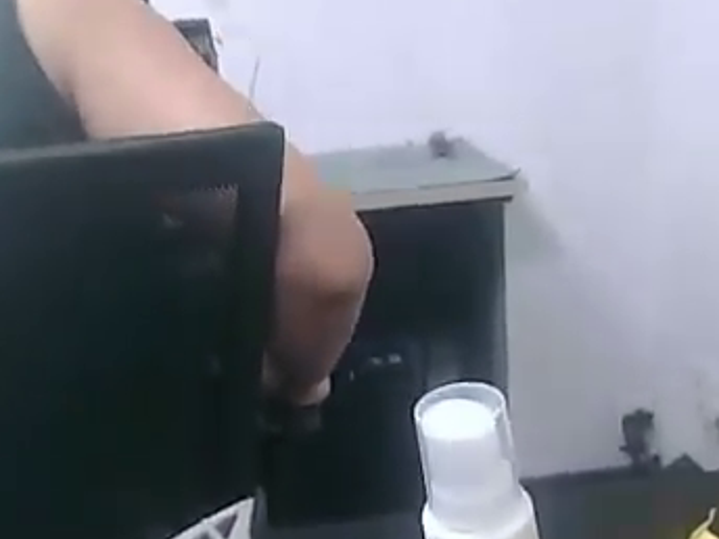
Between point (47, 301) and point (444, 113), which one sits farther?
point (444, 113)

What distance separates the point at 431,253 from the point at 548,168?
0.866ft

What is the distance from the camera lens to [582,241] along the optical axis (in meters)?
1.728

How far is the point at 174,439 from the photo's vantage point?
64.8 cm

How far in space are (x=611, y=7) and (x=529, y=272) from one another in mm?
475

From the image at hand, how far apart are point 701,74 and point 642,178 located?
0.892ft

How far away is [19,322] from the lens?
1.925ft

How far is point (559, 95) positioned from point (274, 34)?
571mm

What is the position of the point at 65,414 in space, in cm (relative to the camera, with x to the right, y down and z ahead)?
(-19.1, 9.4, 61.3)

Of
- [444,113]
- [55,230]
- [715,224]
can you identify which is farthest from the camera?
[444,113]

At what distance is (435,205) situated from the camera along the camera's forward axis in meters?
1.688

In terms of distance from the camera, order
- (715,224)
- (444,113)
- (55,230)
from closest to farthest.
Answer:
(55,230), (715,224), (444,113)

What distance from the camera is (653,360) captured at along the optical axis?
67.82 inches

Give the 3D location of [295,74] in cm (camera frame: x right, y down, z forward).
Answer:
(-12.5, -38.1, 190.0)

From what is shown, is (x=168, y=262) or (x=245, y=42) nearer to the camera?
(x=168, y=262)

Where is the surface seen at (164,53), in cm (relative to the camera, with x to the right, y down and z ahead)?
(-14.1, -15.5, 70.2)

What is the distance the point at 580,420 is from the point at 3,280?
139.3 centimetres

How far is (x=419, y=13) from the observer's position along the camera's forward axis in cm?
180.6

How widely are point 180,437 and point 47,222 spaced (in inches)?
6.88

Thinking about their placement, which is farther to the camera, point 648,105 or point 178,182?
point 648,105

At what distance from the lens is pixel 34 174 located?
56.1cm

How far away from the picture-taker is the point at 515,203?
1.763 m

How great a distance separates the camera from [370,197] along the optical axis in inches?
62.98
